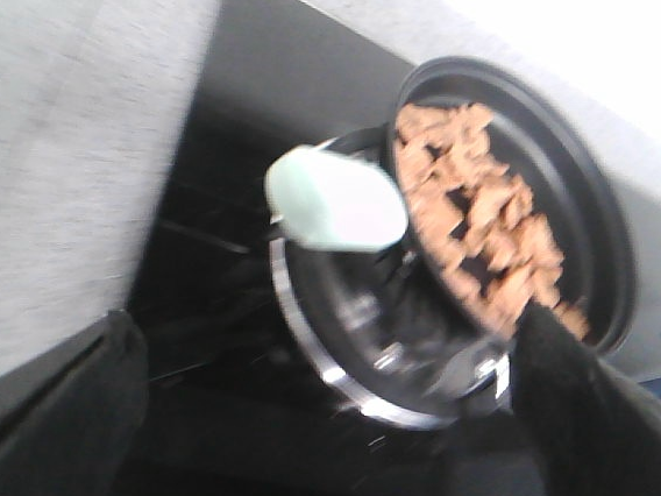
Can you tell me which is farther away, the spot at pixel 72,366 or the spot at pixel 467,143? the spot at pixel 467,143
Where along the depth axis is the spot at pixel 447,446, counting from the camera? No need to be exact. 31 cm
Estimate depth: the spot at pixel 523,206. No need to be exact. 29 cm
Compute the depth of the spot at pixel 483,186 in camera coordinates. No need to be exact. 28 cm
